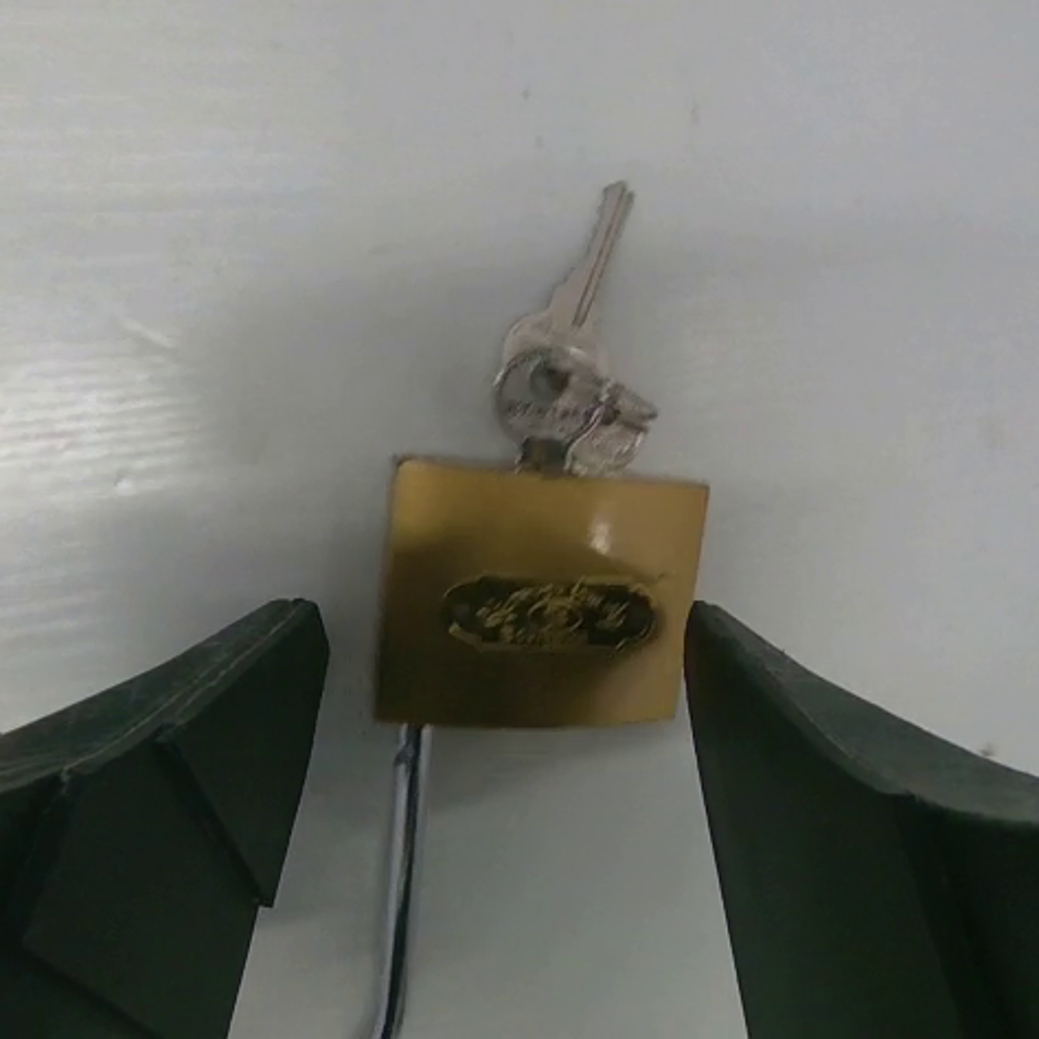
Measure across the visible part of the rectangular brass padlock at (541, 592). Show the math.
Real size ≈ 4.2 cm
Opposite edges: (530, 726), (551, 477)
Apparent size = √((551 − 530)² + (726 − 477)²) = 250 px
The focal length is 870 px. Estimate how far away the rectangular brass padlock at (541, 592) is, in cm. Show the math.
Depth = focal length × real size / apparent size = 870 × 4.2 / 250 = 14.6 cm
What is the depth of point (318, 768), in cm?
15.3
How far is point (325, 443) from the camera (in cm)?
14.8
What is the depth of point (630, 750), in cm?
16.7
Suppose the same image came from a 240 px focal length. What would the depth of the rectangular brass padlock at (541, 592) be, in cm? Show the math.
Depth = focal length × real size / apparent size = 240 × 4.2 / 250 = 4.0 cm
